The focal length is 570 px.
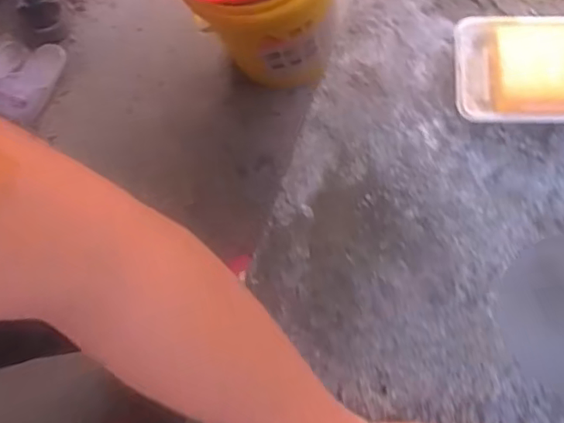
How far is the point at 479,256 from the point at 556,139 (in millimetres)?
111

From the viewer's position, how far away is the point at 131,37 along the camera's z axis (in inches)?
54.35

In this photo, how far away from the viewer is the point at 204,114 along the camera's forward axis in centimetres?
130.2

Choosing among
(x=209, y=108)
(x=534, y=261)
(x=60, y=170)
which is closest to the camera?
(x=60, y=170)

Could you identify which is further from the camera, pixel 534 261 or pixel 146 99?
pixel 146 99

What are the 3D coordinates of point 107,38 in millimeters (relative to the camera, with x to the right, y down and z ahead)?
(-416, -421, 1392)

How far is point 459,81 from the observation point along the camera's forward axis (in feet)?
1.39

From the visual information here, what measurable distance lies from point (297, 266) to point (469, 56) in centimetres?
21.7

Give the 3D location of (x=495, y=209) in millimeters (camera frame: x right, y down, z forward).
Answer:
(161, -1, 415)

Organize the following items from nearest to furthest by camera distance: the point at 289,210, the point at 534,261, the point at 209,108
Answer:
1. the point at 534,261
2. the point at 289,210
3. the point at 209,108

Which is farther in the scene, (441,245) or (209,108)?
(209,108)

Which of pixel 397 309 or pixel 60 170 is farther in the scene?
pixel 397 309

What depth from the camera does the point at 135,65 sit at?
1.37 meters

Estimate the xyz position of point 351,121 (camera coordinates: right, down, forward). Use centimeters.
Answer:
(5.6, -7.3, 45.1)

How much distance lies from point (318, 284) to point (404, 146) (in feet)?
0.41

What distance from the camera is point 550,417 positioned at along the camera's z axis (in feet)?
1.28

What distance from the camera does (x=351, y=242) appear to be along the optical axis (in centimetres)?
43.1

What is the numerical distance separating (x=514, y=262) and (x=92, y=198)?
0.30m

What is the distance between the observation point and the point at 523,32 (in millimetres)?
416

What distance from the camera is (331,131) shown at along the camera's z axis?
453 millimetres

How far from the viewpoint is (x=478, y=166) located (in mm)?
424

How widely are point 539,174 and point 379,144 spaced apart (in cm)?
12.5

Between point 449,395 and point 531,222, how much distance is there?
0.445 ft
